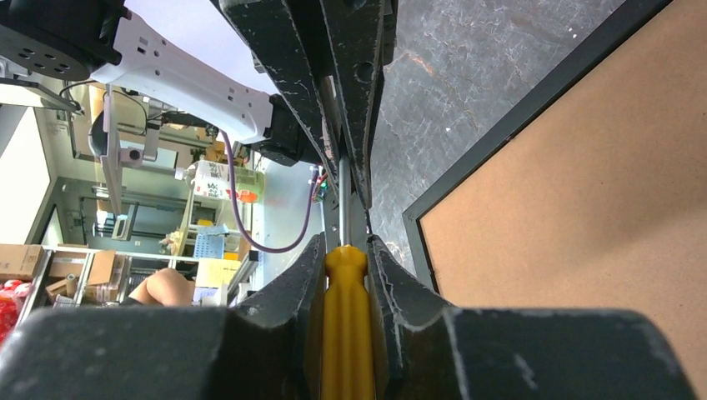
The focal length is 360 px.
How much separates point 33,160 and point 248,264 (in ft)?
15.167

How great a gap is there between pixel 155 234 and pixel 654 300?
510.9 cm

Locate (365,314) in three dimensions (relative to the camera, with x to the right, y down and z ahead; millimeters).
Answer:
(4, 35, 112)

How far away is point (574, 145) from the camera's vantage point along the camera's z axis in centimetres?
22.4

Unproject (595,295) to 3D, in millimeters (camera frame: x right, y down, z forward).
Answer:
(136, 52, 199)

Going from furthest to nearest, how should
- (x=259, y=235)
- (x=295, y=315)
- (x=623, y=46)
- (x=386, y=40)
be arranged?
(x=259, y=235), (x=623, y=46), (x=386, y=40), (x=295, y=315)

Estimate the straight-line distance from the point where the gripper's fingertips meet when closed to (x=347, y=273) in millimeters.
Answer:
27

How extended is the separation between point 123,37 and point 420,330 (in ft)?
1.332

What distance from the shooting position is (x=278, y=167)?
0.893m

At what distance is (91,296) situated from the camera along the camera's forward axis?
12.202 feet

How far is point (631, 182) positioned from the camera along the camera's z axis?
19.2cm

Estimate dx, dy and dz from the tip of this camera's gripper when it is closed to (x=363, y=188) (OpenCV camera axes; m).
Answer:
(0.007, -0.023, 0.034)

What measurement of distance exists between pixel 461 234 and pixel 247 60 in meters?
0.676

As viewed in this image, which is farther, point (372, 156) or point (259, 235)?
point (259, 235)

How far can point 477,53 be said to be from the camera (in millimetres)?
344

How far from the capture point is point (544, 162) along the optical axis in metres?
0.240

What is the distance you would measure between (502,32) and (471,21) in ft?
0.166

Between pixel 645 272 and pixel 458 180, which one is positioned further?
pixel 458 180

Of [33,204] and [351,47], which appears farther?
[33,204]

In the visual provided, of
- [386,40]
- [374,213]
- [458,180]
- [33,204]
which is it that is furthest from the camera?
[33,204]

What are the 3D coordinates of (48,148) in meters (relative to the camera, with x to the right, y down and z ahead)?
(-3.586, -0.622, 4.227)

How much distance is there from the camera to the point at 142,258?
164.34 inches

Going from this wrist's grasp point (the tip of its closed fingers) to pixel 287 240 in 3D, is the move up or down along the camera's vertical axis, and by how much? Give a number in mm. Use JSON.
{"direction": "down", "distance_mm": 64}

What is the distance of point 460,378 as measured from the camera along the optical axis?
0.031 m

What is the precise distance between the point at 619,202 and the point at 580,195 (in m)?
0.022

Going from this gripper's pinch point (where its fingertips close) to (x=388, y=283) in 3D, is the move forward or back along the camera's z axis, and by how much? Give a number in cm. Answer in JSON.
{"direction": "back", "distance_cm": 5.8}

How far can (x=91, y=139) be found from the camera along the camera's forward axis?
704mm
